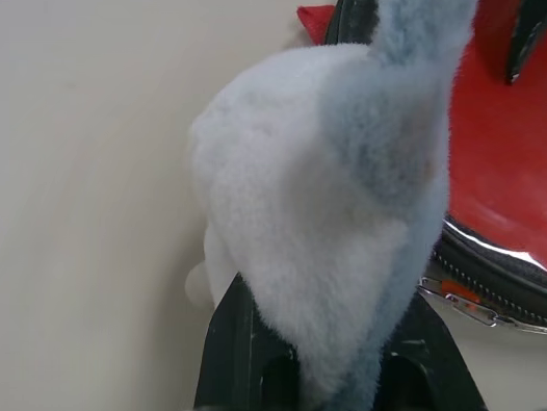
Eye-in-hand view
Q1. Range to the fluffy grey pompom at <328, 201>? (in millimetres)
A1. 57 millimeters

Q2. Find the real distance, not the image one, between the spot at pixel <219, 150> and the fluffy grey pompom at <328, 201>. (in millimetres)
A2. 28 millimeters

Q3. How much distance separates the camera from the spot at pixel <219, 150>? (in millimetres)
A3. 77 millimeters

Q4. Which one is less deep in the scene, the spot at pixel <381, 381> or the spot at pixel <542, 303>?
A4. the spot at pixel <381, 381>

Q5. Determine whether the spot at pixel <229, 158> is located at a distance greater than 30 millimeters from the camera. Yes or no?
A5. yes

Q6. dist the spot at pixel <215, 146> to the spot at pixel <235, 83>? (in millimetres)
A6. 18 millimeters

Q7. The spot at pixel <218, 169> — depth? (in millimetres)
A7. 74 millimeters

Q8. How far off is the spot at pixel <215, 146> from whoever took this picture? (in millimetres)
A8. 79 millimeters

